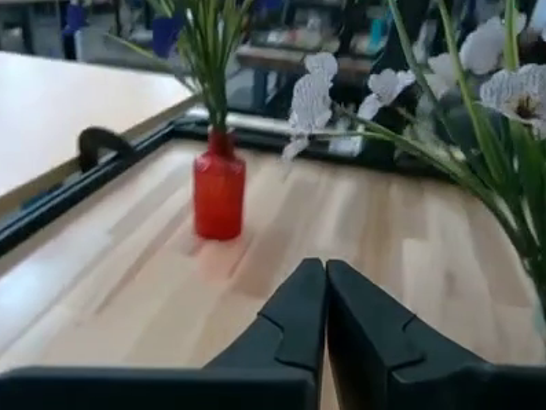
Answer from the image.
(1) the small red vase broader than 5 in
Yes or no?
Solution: no
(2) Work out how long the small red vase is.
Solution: around 5.0 in
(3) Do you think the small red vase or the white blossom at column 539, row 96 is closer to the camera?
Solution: the white blossom
